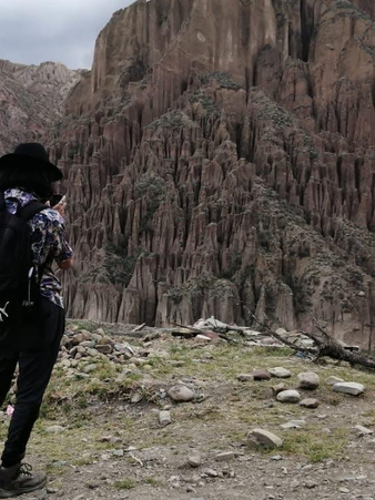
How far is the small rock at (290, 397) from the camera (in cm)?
659.8
